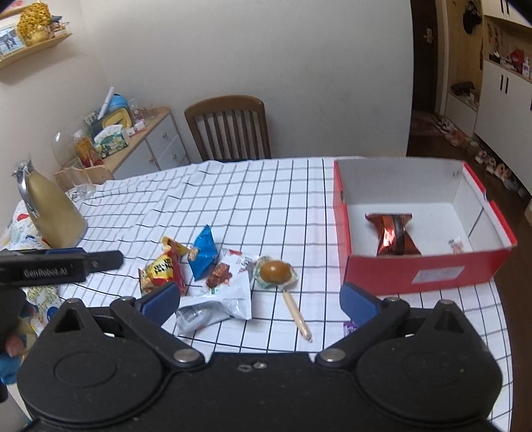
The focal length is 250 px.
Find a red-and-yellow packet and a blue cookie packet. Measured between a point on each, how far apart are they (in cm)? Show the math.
Red-and-yellow packet: pixel (160, 271), depth: about 36.8 cm
Blue cookie packet: pixel (203, 253), depth: about 40.5 cm
Gap across the image: about 7.1 cm
Depth gap = 40.5 - 36.8 = 3.7 cm
Straight-line distance = sqrt(gap across the image^2 + depth gap^2) = sqrt(7.1^2 + 3.7^2) = 8.0 cm
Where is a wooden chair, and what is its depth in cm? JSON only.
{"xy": [229, 128], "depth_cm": 122.3}
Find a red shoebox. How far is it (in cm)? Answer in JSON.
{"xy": [422, 272], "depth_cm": 27.3}
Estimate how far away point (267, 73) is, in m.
1.02
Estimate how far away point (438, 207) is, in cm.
42.2
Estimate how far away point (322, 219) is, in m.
0.46
